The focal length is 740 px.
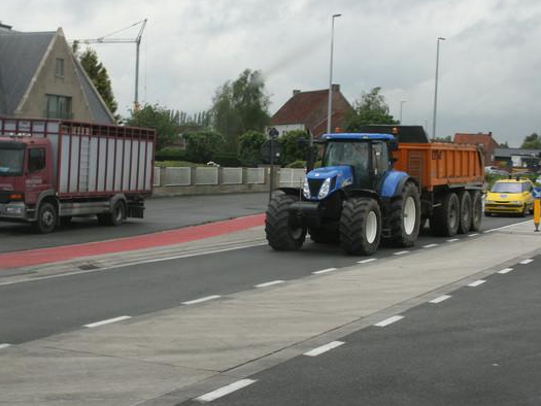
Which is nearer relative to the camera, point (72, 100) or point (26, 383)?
point (26, 383)

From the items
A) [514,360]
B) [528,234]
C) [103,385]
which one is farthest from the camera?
[528,234]

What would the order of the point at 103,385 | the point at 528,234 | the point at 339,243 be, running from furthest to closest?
the point at 528,234, the point at 339,243, the point at 103,385

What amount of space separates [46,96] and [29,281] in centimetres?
3673

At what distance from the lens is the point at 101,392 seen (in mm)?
5840

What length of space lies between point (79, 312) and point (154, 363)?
279 centimetres

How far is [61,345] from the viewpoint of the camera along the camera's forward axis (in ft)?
24.2

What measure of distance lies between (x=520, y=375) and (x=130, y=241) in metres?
13.0

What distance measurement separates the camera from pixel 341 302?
10.2 m

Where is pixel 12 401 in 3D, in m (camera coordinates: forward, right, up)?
(5.54, -1.95, -1.50)

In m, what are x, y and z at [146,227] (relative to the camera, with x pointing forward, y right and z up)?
(22.13, -3.72, -0.73)

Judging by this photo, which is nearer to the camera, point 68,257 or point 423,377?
point 423,377

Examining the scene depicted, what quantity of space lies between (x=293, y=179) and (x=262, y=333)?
41.3 metres

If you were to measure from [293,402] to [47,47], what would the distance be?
4393 centimetres

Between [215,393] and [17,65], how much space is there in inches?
1735

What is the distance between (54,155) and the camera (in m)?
19.9

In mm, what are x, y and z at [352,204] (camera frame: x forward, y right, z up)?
(15858, 1765, -33)

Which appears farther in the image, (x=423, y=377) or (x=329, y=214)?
(x=329, y=214)

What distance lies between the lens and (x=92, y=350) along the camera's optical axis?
718 centimetres

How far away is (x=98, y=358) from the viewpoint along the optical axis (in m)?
6.90

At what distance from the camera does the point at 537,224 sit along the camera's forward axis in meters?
23.8

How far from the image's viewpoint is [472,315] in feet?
31.0

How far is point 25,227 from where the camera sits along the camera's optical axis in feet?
68.2
